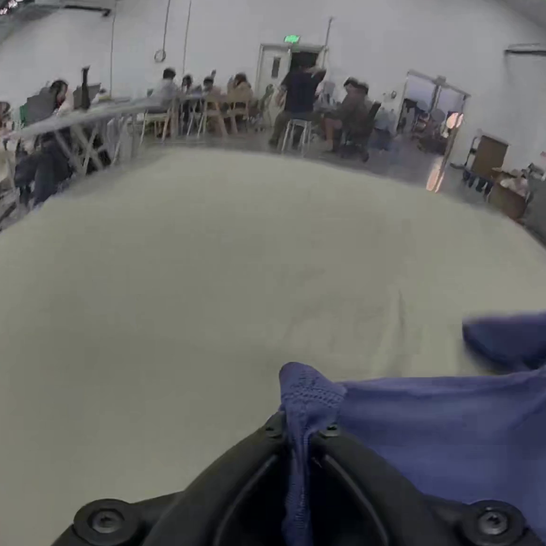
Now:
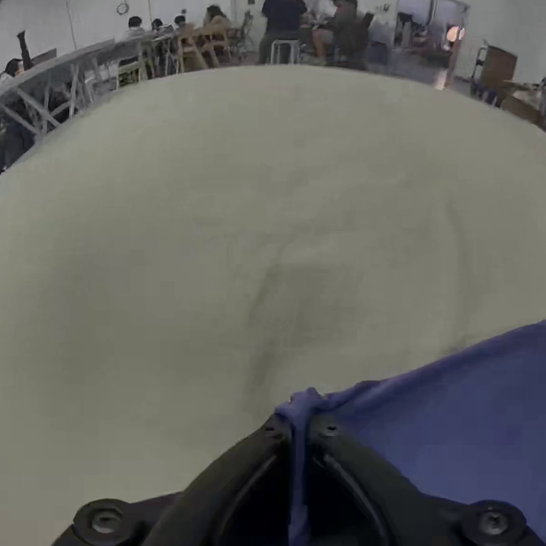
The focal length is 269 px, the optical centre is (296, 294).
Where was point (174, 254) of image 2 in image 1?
[235, 321]
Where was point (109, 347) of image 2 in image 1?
[191, 375]
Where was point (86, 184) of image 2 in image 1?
[147, 246]
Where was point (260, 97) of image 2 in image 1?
[284, 197]
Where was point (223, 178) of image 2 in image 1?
[264, 271]
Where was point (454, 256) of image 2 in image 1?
[415, 339]
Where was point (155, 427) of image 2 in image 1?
[228, 426]
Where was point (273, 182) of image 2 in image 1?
[299, 280]
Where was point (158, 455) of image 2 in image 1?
[229, 442]
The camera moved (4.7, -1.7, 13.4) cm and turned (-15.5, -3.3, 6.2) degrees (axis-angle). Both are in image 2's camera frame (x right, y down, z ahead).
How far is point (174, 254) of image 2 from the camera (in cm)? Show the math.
Match in image 1: (235, 321)
Lens distortion: too large to triangulate
Depth ~ 22.3 cm
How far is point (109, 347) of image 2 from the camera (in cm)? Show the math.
Match in image 1: (191, 375)
Lens distortion: too large to triangulate
Depth ~ 17.3 cm
